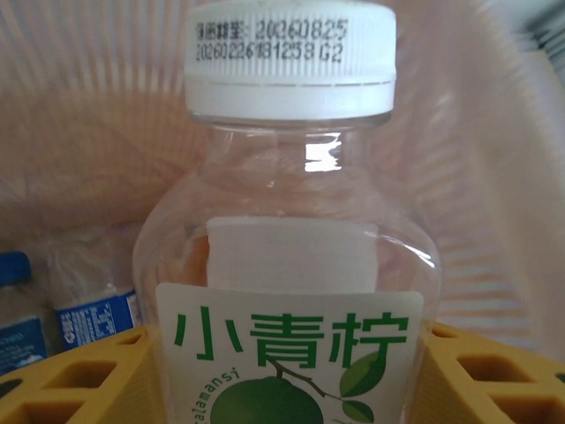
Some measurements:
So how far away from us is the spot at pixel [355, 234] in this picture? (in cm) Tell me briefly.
The spot at pixel [355, 234] sits 6.3 centimetres from the camera.
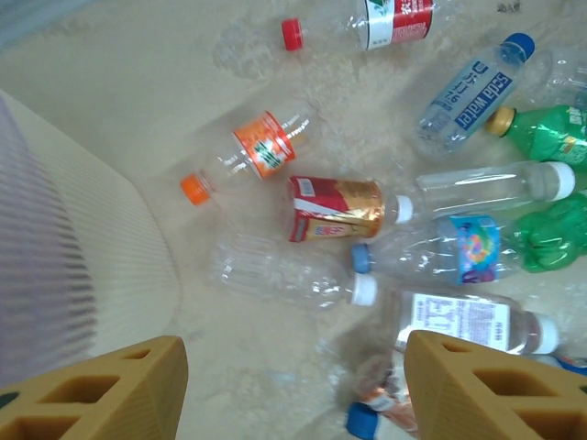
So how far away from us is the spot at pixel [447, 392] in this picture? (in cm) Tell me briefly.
The spot at pixel [447, 392] sits 6.9 centimetres from the camera.
